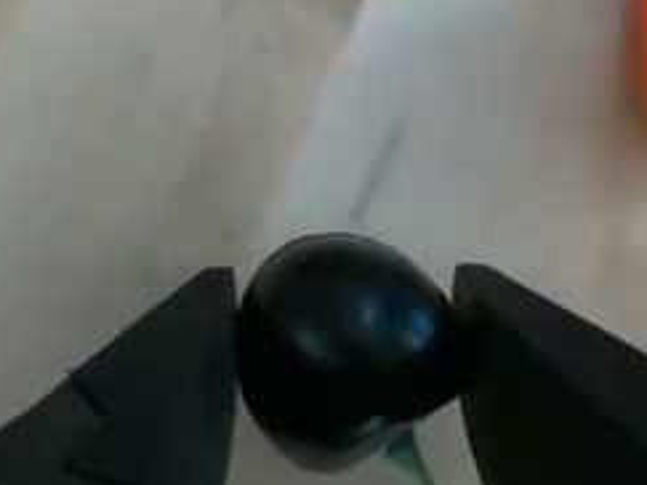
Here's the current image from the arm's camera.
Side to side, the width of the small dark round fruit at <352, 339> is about 1.0 in.
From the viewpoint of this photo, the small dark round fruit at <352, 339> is 3.6 in away.
